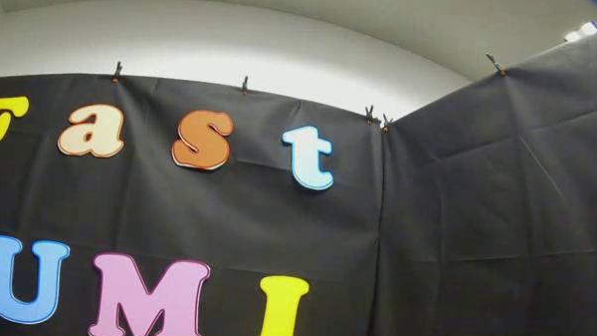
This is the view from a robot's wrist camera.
Please determine whether pixel (144, 195) is closer to the camera than pixel (343, 240).
=> yep
Work out how far pixel (478, 253) is from the camera's viewpoint. Tell me briefly.
=> 81.6cm or so.
Say the depth of pixel (162, 206). Tell me briefly.
=> The camera is 93.2cm from pixel (162, 206).
Can you tell me which is farther away, pixel (79, 60) or pixel (246, 242)? Tell me briefly.
=> Pixel (79, 60), it's more distant.
